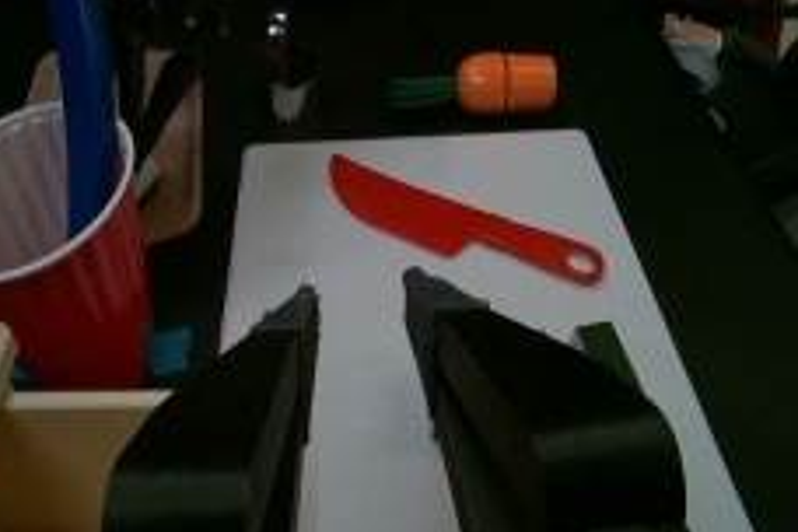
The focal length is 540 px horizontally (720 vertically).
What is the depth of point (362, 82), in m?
0.44
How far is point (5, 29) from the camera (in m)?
0.51
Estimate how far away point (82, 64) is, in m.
0.25
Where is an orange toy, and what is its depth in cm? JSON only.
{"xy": [505, 82], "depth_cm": 39.3}
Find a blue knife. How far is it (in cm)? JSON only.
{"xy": [78, 96], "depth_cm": 25.1}
